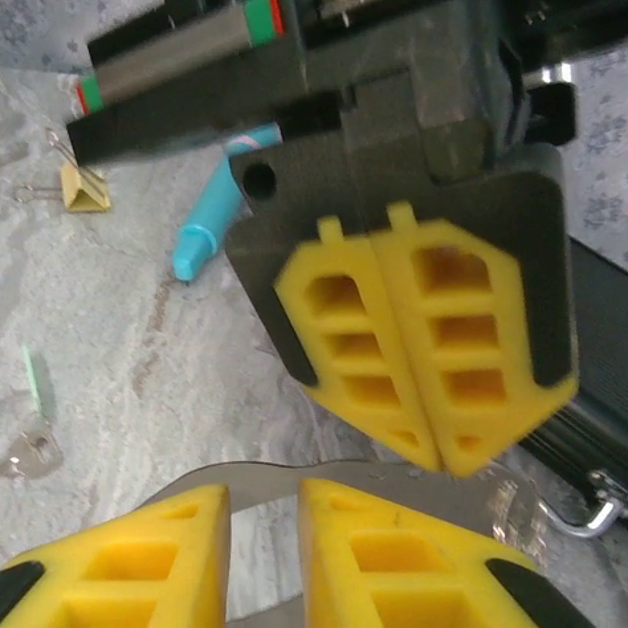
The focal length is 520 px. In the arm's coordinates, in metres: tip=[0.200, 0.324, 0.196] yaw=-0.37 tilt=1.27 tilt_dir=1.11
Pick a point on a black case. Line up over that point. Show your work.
Black case: pixel (619, 428)
Spot straight below the gripper: below the picture
Gap right in the picture ≈ 0.252 m
Gap up in the picture ≈ 0.129 m
Picture right, in the arm's axes = (cos(yaw), sin(yaw)) = (cos(-0.37), sin(-0.37)) = (0.932, -0.362)
Picture up, in the arm's axes = (-sin(yaw), cos(yaw)) = (0.362, 0.932)
Move = gap right × picture right + gap up × picture up = 0.252 × (0.932, -0.362) + 0.129 × (0.362, 0.932) = (0.282, 0.029) m
New position = tip + move = (0.200, 0.324) + (0.282, 0.029) = (0.482, 0.353) m
Length of the move = √(0.282² + 0.029²) = 0.283 m
Lined up before moving (within 0.02 m)? 0.283 ≥ 0.02, so no
